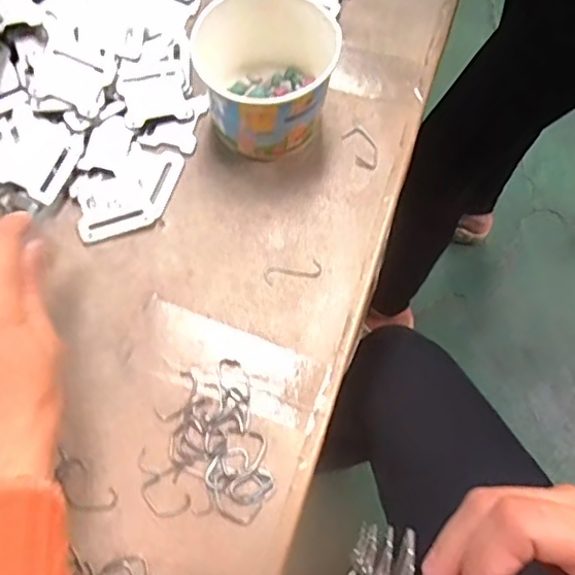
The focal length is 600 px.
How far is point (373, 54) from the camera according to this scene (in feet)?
1.53

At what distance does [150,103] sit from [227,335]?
0.18 metres

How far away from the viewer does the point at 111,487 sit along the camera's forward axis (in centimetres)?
34.9

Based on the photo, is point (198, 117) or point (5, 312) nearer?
point (5, 312)

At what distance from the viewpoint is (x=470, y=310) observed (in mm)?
1234

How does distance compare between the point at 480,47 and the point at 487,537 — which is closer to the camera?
the point at 487,537

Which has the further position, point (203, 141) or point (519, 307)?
point (519, 307)

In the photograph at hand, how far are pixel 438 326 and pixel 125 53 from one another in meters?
0.94

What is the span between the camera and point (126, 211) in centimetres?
40.9

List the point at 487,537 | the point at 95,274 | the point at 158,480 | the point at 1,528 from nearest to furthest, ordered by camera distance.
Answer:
1. the point at 487,537
2. the point at 1,528
3. the point at 158,480
4. the point at 95,274

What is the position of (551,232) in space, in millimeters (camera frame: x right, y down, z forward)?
(573, -119, 1294)

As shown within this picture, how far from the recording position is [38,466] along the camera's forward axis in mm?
270

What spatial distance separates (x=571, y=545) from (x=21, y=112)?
0.42 metres

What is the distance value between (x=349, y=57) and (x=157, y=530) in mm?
359

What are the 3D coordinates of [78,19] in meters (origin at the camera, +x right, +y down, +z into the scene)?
(-0.152, -0.196, 0.435)

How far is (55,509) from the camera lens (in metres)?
0.27

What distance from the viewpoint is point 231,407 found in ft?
1.20

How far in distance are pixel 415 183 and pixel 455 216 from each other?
85 mm

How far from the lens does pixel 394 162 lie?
1.405ft

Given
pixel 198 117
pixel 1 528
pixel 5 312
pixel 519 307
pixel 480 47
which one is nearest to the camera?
pixel 1 528

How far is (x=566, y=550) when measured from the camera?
0.659 feet

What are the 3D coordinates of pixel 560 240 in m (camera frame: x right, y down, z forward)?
(0.589, -0.101, 1.290)

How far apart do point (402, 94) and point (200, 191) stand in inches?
6.74
